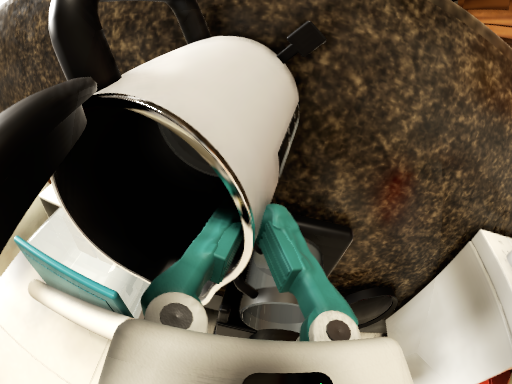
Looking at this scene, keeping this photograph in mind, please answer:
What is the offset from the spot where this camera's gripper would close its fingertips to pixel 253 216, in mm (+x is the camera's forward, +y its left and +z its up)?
(-27, 0, 3)

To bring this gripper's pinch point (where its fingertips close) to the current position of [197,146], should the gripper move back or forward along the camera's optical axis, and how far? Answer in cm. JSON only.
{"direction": "back", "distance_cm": 4.8}

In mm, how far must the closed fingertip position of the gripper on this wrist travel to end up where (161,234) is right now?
91

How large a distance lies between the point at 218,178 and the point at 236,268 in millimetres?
168

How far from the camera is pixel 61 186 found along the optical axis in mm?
107

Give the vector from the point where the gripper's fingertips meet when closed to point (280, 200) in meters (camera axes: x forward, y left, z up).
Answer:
(0.207, -0.035, 0.001)

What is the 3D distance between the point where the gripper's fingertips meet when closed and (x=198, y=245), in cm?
4.3

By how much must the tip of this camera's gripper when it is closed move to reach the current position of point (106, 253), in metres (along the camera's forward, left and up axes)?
(0.010, 0.098, -0.028)

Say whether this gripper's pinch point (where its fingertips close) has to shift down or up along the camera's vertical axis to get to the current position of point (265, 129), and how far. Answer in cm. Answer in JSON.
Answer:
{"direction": "up", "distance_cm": 4.4}

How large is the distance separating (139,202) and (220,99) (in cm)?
13.0

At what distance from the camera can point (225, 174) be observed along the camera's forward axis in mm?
79

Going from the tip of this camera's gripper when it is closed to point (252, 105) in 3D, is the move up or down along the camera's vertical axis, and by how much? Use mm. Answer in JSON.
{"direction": "up", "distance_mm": 55}

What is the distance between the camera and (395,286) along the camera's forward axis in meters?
0.418

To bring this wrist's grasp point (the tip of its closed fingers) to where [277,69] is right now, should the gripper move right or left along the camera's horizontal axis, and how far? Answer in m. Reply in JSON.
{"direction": "right", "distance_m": 0.019}

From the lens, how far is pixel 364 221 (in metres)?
0.328

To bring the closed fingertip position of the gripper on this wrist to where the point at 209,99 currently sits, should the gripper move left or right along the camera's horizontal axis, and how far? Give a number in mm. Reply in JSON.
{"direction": "left", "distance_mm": 17}

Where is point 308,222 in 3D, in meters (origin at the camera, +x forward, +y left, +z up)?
(0.321, -0.072, -0.042)

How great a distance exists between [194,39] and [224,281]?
196 mm

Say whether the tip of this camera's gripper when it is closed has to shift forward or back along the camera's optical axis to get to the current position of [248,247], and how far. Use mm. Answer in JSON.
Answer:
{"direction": "back", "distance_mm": 23}

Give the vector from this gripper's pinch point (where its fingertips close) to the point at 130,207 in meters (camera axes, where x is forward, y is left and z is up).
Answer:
(0.049, 0.099, 0.001)
